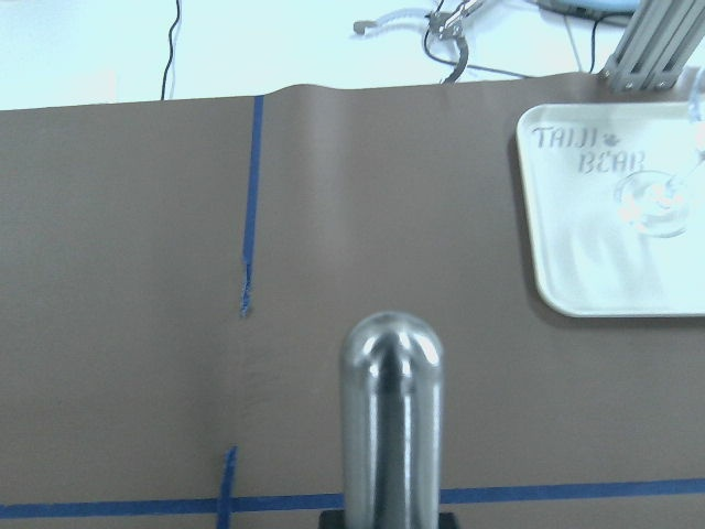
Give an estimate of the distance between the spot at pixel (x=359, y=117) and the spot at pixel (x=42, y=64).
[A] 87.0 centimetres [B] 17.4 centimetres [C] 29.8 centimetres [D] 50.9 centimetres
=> D
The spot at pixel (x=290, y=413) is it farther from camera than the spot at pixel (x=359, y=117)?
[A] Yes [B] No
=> B
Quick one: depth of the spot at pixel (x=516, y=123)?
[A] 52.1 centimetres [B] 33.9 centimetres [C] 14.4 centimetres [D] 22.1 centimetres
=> A
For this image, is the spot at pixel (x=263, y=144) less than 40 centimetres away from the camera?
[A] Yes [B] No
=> B
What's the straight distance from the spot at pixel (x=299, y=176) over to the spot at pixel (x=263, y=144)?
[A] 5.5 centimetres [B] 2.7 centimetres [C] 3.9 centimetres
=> A
